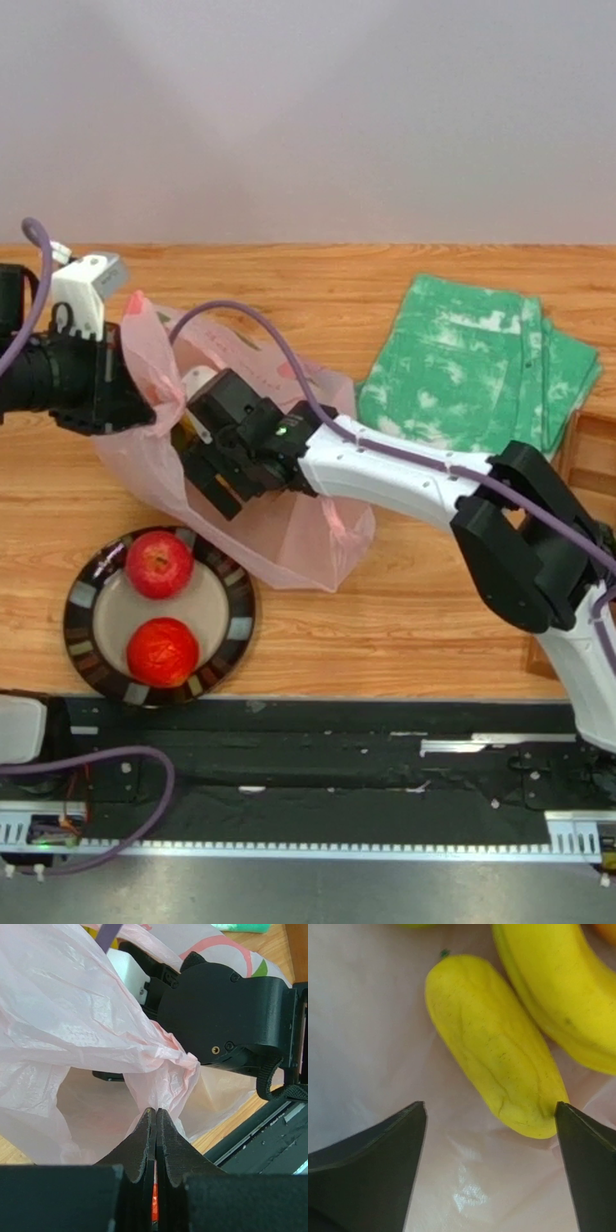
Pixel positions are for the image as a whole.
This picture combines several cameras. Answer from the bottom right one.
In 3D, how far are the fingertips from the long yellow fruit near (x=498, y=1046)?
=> 3.4 cm.
